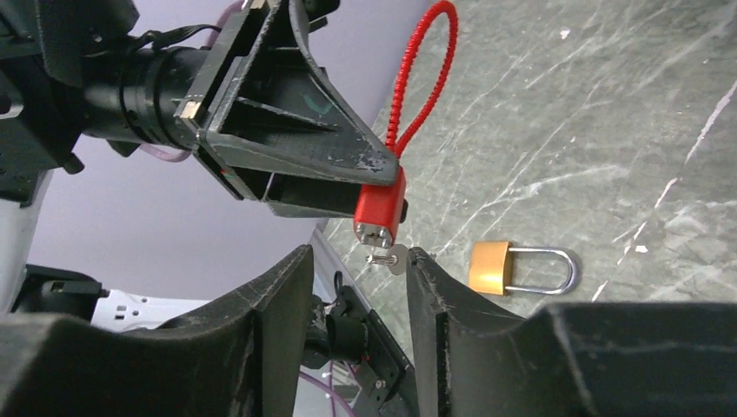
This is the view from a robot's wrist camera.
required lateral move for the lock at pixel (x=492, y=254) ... right
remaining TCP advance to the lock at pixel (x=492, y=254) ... 14.2 cm
